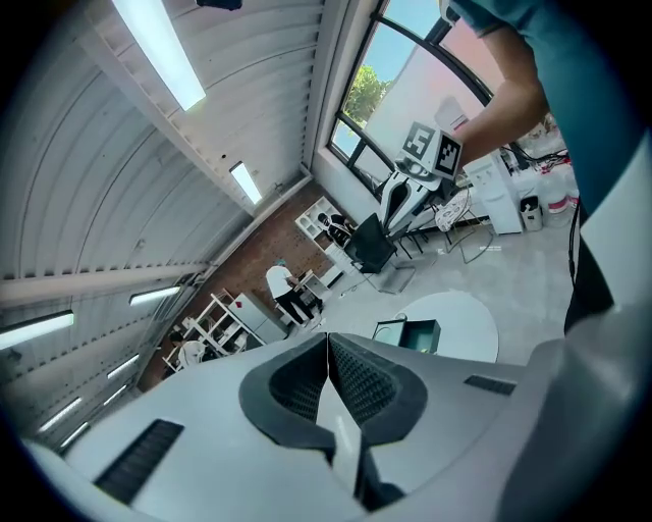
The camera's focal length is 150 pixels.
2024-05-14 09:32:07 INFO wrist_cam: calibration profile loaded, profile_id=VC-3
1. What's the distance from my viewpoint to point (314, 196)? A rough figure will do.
477 cm
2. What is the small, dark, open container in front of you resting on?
On a white table
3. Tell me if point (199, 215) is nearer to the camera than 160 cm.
No
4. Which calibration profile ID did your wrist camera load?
The calibration profile ID loaded was VC-3.
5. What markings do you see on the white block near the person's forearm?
It has black and white square marker patterns on its faces.
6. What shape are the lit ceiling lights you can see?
Rectangular
